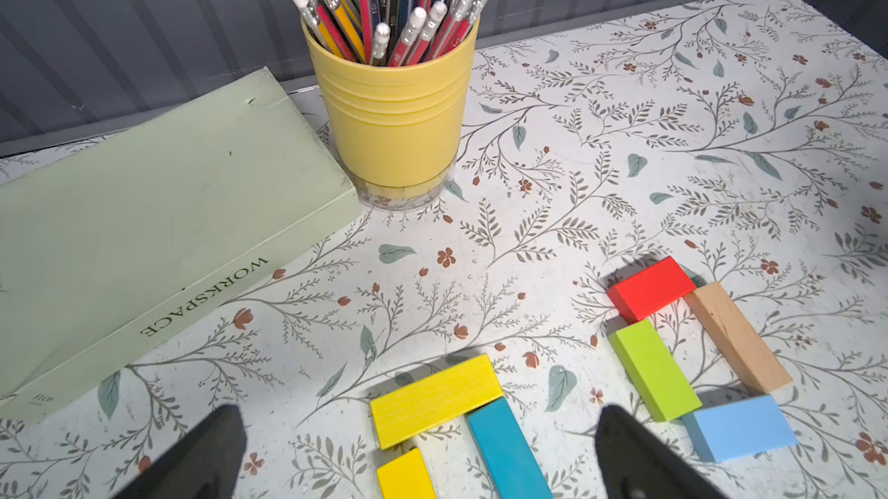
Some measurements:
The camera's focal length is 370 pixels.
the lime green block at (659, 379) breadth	0.03 m
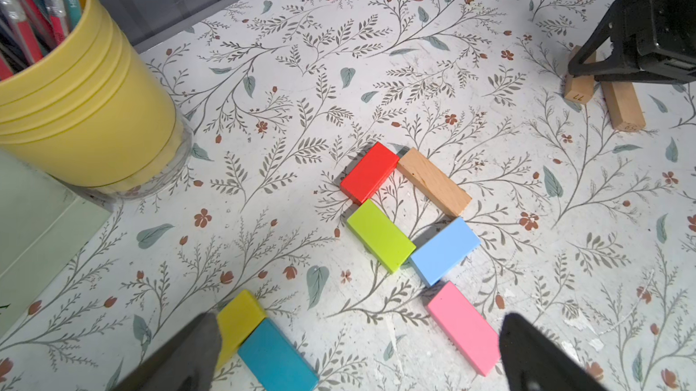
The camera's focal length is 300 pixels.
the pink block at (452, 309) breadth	0.03 m
